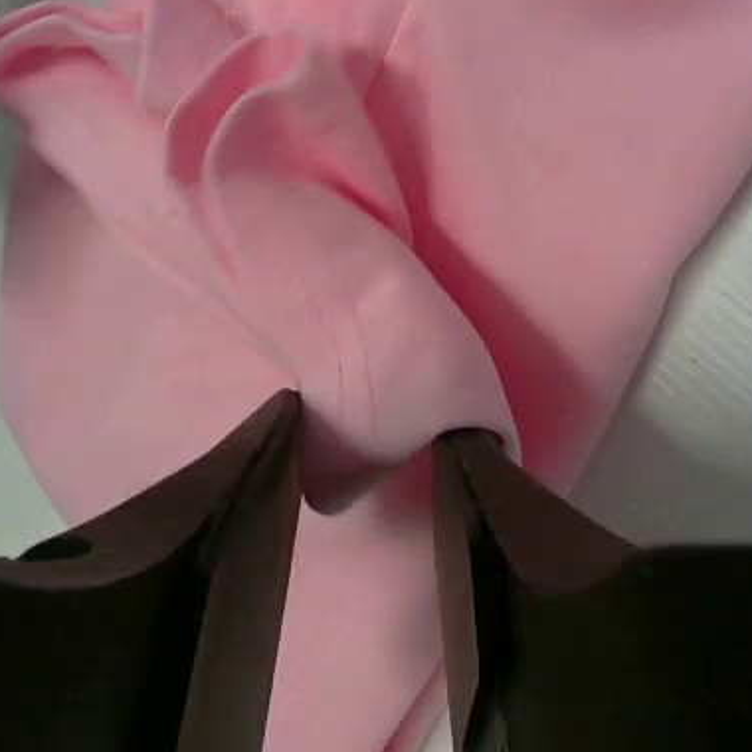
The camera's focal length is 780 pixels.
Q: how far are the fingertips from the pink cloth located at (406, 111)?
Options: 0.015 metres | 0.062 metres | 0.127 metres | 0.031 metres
0.062 metres
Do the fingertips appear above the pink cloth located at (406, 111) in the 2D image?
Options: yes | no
no
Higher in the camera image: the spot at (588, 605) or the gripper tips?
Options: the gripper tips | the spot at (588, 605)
the gripper tips
